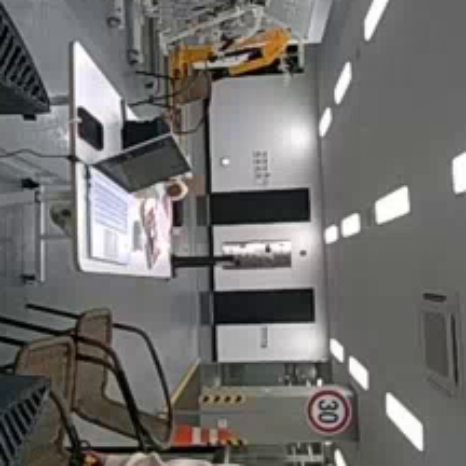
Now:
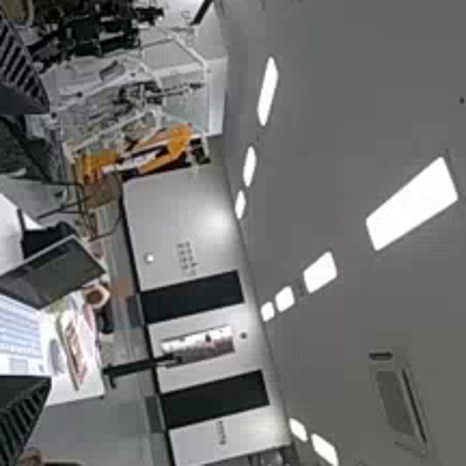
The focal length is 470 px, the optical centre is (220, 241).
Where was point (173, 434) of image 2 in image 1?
[220, 329]
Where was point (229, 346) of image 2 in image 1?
[287, 260]
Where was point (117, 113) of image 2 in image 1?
[217, 8]
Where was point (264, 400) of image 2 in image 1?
[310, 316]
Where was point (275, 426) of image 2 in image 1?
[315, 341]
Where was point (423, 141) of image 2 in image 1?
out of view
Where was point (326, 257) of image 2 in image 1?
[402, 192]
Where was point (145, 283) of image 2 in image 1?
[216, 185]
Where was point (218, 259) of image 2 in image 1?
[292, 174]
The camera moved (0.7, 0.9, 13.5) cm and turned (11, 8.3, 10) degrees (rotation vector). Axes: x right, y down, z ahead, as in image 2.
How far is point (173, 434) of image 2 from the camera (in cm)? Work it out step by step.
Match in image 1: (220, 329)
Lens distortion: small
With the camera's turn undone = (220, 329) rotated by (-11, -8.3, -10) degrees = (174, 433)
Parallax in x = 174 - 173 = 1 px, too small to triangulate
Estimated depth ≈ 801.2 cm
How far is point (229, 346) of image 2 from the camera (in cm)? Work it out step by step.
Match in image 1: (287, 260)
Lens distortion: small
With the camera's turn undone = (287, 260) rotated by (-11, -8.3, -10) degrees = (230, 345)
Parallax in x = 230 - 229 = 1 px, too small to triangulate
Estimated depth ≈ 807.8 cm
